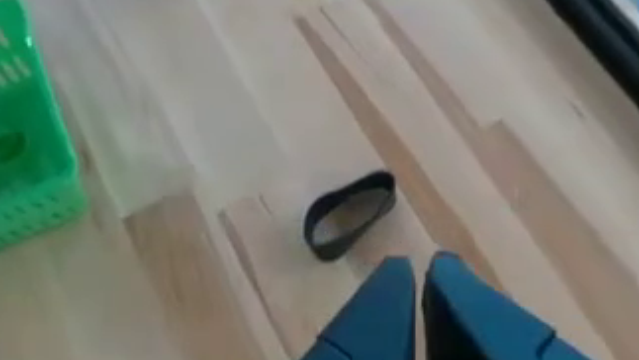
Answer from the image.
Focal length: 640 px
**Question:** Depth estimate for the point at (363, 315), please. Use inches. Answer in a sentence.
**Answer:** From where the picture was taken, the point at (363, 315) is about 3.1in away.

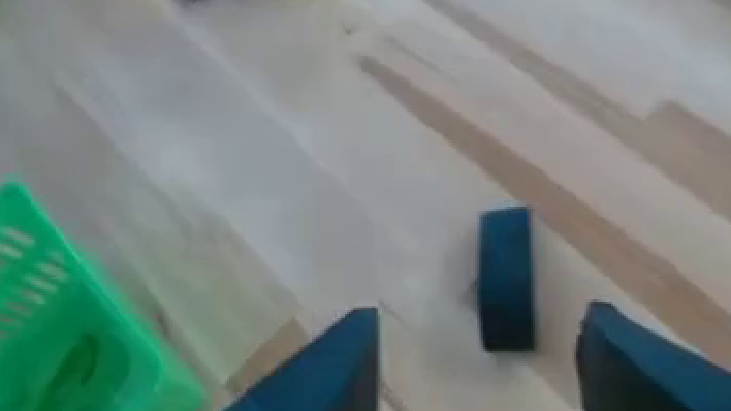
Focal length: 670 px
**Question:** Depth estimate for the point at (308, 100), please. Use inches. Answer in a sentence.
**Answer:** From where the picture was taken, the point at (308, 100) is about 12.2in away.

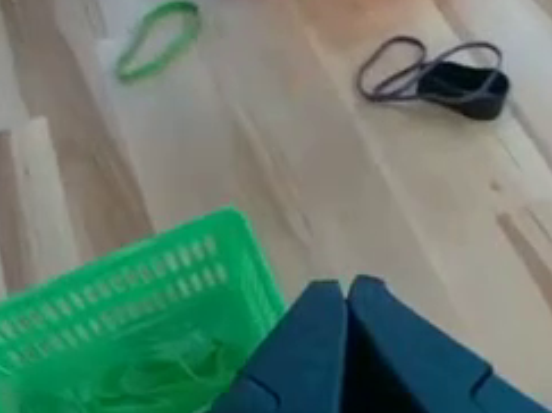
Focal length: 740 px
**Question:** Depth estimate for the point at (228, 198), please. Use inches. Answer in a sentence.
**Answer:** From where the picture was taken, the point at (228, 198) is about 16.9in away.

